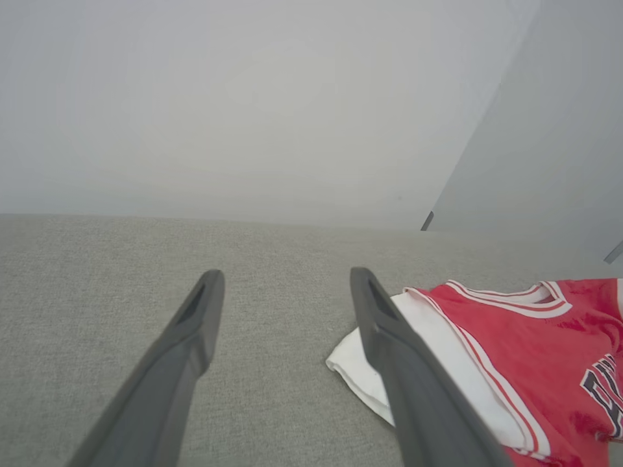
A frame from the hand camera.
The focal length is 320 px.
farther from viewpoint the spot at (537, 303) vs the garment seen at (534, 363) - the spot at (537, 303)
